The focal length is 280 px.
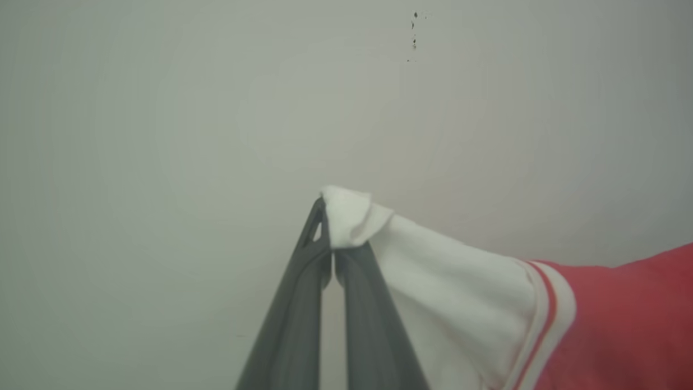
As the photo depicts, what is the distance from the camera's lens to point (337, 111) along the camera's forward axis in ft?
0.99

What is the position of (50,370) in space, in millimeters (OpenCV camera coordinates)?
(-390, 233, 333)

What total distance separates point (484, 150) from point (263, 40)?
0.973 ft

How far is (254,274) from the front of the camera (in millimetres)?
334

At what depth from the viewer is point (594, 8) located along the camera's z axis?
0.39m

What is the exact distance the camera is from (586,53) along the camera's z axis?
36.3 cm

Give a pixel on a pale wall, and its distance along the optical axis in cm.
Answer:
(153, 132), 28.4 cm

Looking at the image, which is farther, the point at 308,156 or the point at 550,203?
the point at 550,203

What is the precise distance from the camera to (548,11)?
15.17 inches

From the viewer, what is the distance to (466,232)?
356 mm

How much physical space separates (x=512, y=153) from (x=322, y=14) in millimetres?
290

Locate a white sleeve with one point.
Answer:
(450, 294)

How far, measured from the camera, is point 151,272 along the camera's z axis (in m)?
0.32

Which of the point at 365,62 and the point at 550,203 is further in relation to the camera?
the point at 550,203

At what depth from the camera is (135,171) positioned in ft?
0.95

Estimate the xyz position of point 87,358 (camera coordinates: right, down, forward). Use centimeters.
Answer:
(-33.5, 21.2, 33.4)

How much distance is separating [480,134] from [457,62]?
93 millimetres

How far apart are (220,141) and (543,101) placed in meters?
0.39
